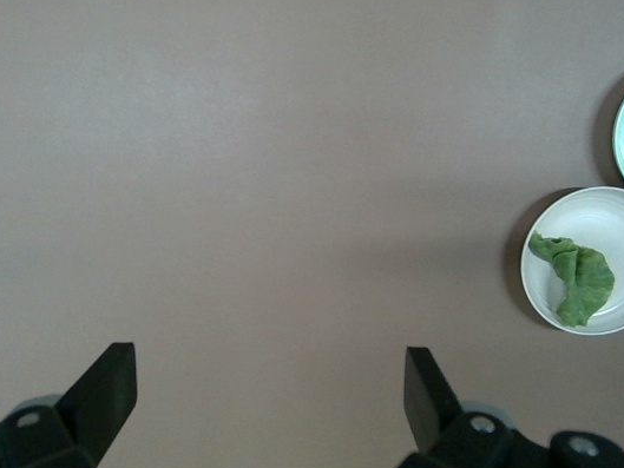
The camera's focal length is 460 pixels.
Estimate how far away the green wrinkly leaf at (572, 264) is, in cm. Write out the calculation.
Physical size ≈ 11.1 cm
Edge pixels: (561, 237), (593, 314)
Apparent size = √((593 − 561)² + (314 − 237)²) = 83 px
Depth = focal length × physical size / apparent size = 460 × 11.1 / 83 = 61.5 cm
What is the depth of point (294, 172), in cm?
60.5
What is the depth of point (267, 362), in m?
0.64
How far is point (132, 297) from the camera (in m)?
0.63
